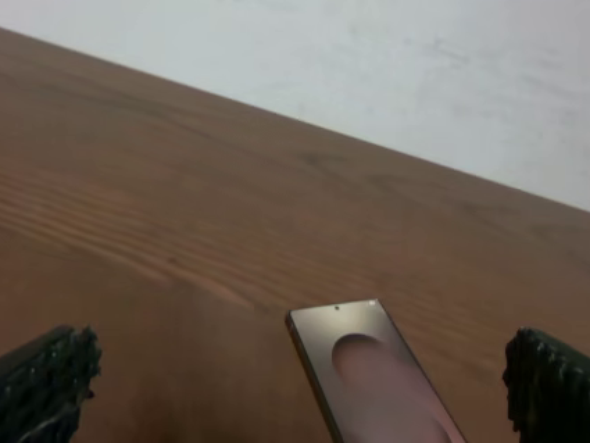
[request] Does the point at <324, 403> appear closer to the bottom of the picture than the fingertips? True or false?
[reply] True.
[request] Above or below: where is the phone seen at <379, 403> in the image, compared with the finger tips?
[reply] Below.
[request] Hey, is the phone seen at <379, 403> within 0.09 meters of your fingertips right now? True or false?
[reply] False.
